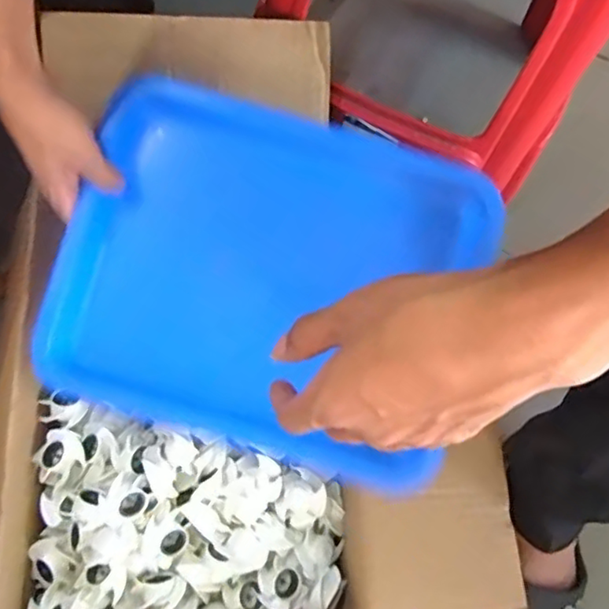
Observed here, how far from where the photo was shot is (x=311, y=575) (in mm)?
505

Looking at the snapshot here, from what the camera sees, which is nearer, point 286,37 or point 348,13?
point 286,37

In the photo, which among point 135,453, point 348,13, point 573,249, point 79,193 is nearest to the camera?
point 573,249

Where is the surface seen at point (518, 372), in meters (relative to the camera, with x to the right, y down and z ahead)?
(0.074, 0.023, 0.209)

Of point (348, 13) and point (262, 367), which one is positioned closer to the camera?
point (262, 367)

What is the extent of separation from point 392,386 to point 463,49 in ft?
2.228

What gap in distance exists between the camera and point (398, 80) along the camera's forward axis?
77.5cm

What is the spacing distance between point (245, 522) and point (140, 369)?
0.154 m

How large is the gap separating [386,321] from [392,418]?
4.5cm

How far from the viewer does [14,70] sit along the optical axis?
0.373 m

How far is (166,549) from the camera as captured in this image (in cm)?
49.4

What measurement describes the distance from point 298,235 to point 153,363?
0.172m

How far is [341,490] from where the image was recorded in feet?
1.754

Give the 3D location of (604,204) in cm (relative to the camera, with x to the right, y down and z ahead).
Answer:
(43.3, -14.4, 85.9)

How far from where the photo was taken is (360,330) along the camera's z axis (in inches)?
9.37

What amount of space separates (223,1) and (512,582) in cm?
80.8

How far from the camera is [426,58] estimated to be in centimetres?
78.6

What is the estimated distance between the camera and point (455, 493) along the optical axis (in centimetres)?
50.9

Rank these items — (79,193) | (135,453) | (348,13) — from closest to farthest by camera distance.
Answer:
1. (79,193)
2. (135,453)
3. (348,13)

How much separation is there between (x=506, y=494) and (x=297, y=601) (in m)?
0.196

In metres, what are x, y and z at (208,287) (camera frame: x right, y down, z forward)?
(-0.085, -0.015, 0.530)

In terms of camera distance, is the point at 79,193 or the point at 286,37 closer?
the point at 79,193

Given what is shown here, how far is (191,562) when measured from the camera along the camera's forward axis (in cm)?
49.6
